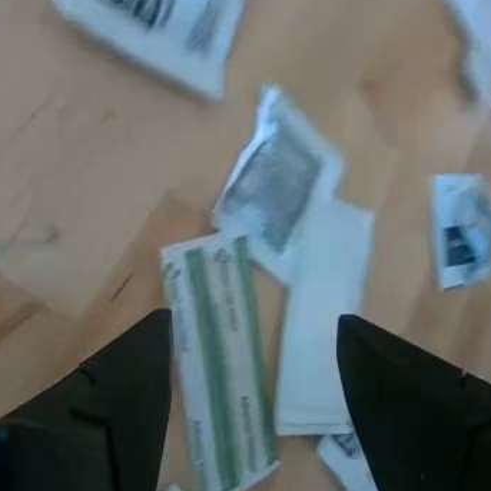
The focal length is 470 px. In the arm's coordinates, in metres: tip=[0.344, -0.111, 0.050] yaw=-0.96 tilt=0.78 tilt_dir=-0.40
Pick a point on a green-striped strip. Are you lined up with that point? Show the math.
Green-striped strip: at (218, 358)
Spot straight below the gripper: (165, 319)
Gap right in the image ≈ 0.020 m
Gap up in the image ≈ -0.014 m
Image right, in the arm's axes = (cos(yaw), sin(yaw)) = (cos(-0.96), sin(-0.96)) = (0.574, -0.819)
Image up, in the arm's axes = (-sin(yaw), cos(yaw)) = (0.819, 0.574)
Move = gap right × image right + gap up × image up = 0.020 × (0.574, -0.819) + (-0.014) × (0.819, 0.574) = (0.000, -0.024) m
Goal = tip + move = (0.344, -0.111) + (0.000, -0.024) = (0.344, -0.135) m
Length of the move = √(0.000² + (-0.024)²) = 0.024 m
Lined up (within 0.02 m)? 0.024 ≥ 0.02, so no
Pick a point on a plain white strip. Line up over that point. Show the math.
Plain white strip: at (319, 319)
Spot straight below the gripper: (165, 319)
Gap right in the image ≈ 0.067 m
Gap up in the image ≈ -0.004 m
Image right, in the arm's axes = (cos(yaw), sin(yaw)) = (cos(-0.96), sin(-0.96)) = (0.574, -0.819)
Image up, in the arm's axes = (-sin(yaw), cos(yaw)) = (0.819, 0.574)
Move = gap right × image right + gap up × image up = 0.067 × (0.574, -0.819) + (-0.004) × (0.819, 0.574) = (0.035, -0.057) m
Goal = tip + move = (0.344, -0.111) + (0.035, -0.057) = (0.379, -0.168) m
Length of the move = √(0.035² + (-0.057)²) = 0.067 m
Lined up already (within 0.02 m)? 0.067 ≥ 0.02, so no
